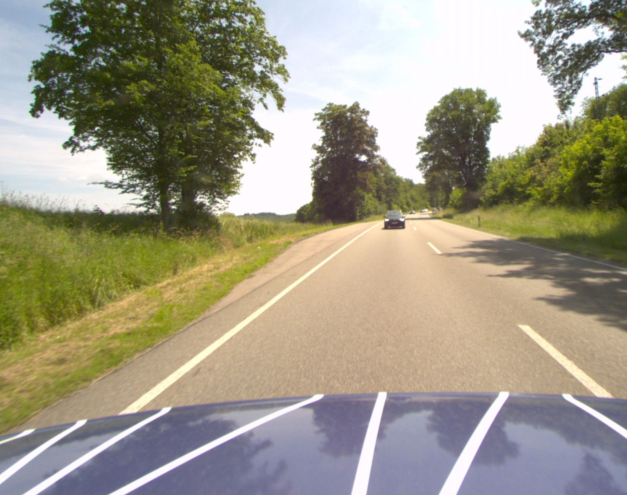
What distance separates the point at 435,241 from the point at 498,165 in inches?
1539

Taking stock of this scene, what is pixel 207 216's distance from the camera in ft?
60.9

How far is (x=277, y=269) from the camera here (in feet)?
37.0

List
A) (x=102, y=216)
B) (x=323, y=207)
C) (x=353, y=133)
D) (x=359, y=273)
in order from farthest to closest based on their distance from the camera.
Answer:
1. (x=323, y=207)
2. (x=353, y=133)
3. (x=102, y=216)
4. (x=359, y=273)

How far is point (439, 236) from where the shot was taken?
1986 centimetres

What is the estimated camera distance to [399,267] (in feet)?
33.1

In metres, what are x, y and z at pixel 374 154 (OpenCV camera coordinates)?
(10.39, -15.50, 57.97)

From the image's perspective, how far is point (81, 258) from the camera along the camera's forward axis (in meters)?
10.7

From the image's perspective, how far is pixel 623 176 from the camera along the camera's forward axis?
17.0 m

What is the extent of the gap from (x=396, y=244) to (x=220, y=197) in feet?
35.2

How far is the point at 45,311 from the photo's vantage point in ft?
25.6

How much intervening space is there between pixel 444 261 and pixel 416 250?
11.2 feet

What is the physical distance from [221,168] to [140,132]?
4.09 m

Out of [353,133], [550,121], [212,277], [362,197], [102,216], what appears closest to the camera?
[212,277]

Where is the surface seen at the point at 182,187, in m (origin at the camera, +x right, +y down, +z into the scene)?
(-5.32, -2.63, 16.54)

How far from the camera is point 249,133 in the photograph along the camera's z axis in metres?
20.3

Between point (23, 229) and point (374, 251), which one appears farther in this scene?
point (374, 251)

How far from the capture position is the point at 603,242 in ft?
38.3

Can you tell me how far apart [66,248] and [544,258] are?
43.7 feet

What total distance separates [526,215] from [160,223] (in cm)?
2353

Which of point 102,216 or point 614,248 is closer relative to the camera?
point 614,248

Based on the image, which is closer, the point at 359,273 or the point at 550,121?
the point at 359,273

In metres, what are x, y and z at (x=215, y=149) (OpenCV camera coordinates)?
(-5.01, -5.32, 20.31)
